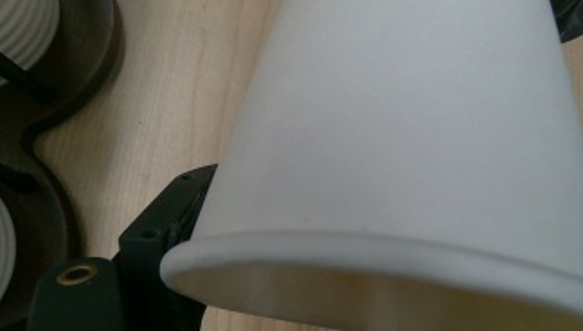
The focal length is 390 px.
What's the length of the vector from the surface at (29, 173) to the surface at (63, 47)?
Looks like 5.7 cm.
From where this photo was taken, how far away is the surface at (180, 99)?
About 18.8 cm.
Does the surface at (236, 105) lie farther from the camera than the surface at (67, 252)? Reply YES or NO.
YES.
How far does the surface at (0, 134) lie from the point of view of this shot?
16.5 cm from the camera.
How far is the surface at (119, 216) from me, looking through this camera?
I'd estimate 17.2 cm.
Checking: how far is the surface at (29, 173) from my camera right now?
That's 16.2 cm.
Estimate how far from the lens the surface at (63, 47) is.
That's 17.8 cm.
